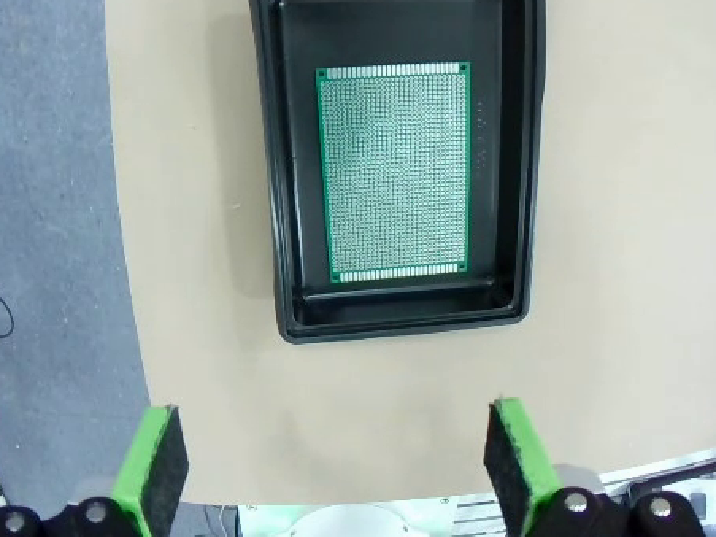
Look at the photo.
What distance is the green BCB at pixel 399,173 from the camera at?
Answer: Estimated at 11.8 in.
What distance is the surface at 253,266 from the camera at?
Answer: Estimated at 12.5 in.
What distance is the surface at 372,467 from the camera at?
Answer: Estimated at 15.4 in.
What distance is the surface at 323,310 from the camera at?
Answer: Estimated at 12.5 in.
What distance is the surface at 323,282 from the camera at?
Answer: Estimated at 12.7 in.
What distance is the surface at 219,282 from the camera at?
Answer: Estimated at 12.6 in.
